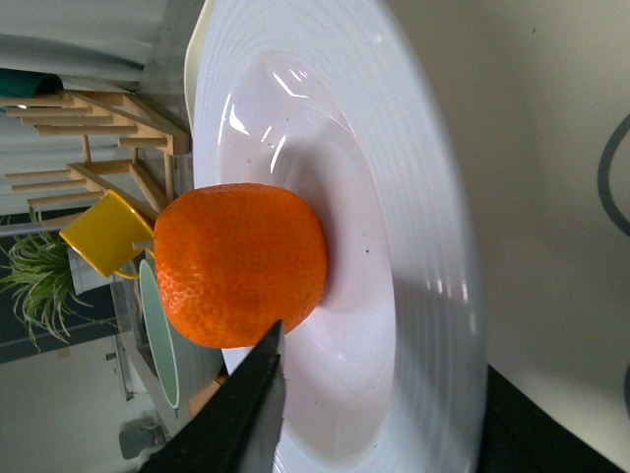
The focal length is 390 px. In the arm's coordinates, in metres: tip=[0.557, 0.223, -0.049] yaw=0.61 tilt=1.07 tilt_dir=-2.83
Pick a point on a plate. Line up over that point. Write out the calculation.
Plate: at (316, 103)
Spot straight below the gripper: (449, 301)
Offset right in the picture ≈ -0.066 m
Offset up in the picture ≈ 0.059 m
Picture right, in the arm's axes = (cos(yaw), sin(yaw)) = (cos(0.61), sin(0.61)) = (0.820, 0.573)
Picture up, in the arm's axes = (-sin(yaw), cos(yaw)) = (-0.573, 0.820)
Move = offset right × picture right + offset up × picture up = -0.066 × (0.820, 0.573) + 0.059 × (-0.573, 0.820) = (-0.088, 0.011) m
New position = tip + move = (0.557, 0.223) + (-0.088, 0.011) = (0.469, 0.234) m
Distance to move = √((-0.088)² + 0.011²) = 0.089 m
Lined up already (within 0.02 m)? 0.089 ≥ 0.02, so no
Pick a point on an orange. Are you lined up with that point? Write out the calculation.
Orange: at (241, 263)
Spot straight below the gripper: (449, 301)
Offset right in the picture ≈ -0.051 m
Offset up in the picture ≈ 0.004 m
Picture right, in the arm's axes = (cos(yaw), sin(yaw)) = (cos(0.61), sin(0.61)) = (0.820, 0.573)
Picture up, in the arm's axes = (-sin(yaw), cos(yaw)) = (-0.573, 0.820)
Move = offset right × picture right + offset up × picture up = -0.051 × (0.820, 0.573) + 0.004 × (-0.573, 0.820) = (-0.044, -0.026) m
New position = tip + move = (0.557, 0.223) + (-0.044, -0.026) = (0.513, 0.197) m
Distance to move = √((-0.044)² + (-0.026)²) = 0.051 m
Lined up (within 0.02 m)? 0.051 ≥ 0.02, so no
